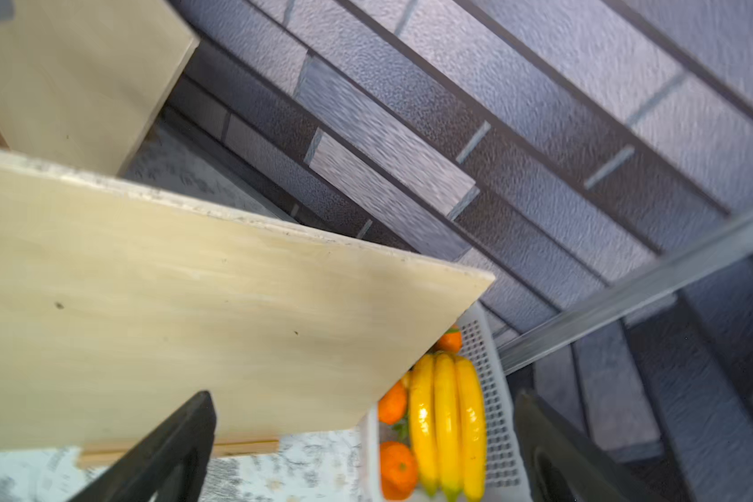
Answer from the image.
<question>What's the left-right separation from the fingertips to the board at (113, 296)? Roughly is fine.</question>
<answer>Left by 16 cm.</answer>
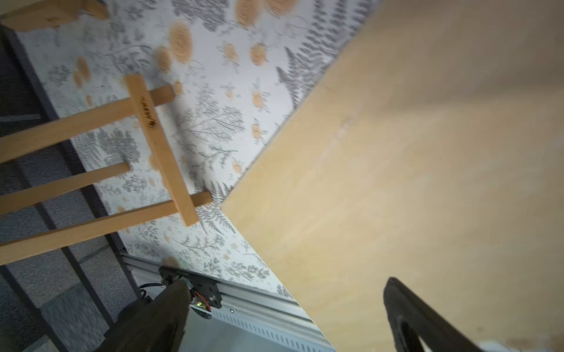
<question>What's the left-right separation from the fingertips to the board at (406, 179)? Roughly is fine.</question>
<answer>Right by 12 cm.</answer>
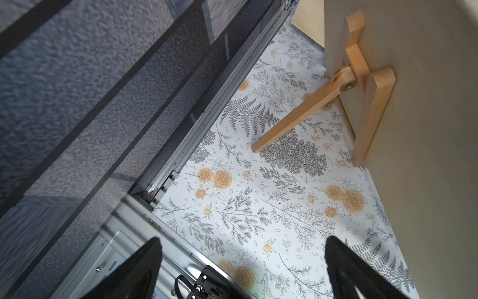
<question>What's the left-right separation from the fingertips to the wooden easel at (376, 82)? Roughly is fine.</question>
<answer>Right by 12 cm.</answer>
